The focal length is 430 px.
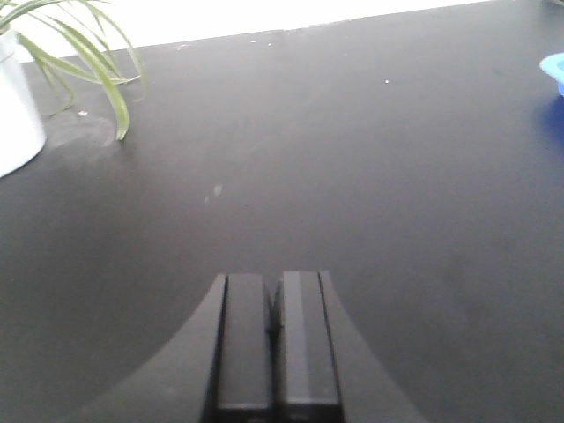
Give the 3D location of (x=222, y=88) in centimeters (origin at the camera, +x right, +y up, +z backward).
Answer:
(-6.7, 14.1, -59.1)

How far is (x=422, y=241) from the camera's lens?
31.2 cm

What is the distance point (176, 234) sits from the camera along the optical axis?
35.6 cm

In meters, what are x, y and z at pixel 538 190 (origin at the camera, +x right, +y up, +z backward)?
(0.207, 0.001, -0.339)

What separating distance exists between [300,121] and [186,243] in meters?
0.21

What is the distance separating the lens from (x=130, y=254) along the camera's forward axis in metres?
0.34

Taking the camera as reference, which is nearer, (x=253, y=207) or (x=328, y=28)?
(x=253, y=207)

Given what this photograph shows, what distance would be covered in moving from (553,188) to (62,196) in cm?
43.3

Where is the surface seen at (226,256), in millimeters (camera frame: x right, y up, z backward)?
(-35, -48, -328)

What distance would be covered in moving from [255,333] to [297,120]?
1.349 feet

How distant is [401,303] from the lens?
27.1 cm

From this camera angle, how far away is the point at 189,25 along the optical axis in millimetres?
788

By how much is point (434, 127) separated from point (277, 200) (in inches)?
7.23

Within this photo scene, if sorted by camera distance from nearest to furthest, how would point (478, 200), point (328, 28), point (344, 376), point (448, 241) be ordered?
point (344, 376) < point (448, 241) < point (478, 200) < point (328, 28)

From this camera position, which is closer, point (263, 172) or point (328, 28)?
point (263, 172)

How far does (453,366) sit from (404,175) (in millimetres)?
179

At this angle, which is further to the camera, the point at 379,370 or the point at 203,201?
the point at 203,201

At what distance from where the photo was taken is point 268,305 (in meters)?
0.10

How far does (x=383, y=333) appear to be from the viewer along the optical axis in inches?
10.10

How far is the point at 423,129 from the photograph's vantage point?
0.43 meters

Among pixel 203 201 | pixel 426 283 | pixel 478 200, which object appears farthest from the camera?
pixel 203 201

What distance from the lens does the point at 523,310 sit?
0.843 ft

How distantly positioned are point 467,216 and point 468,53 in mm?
339
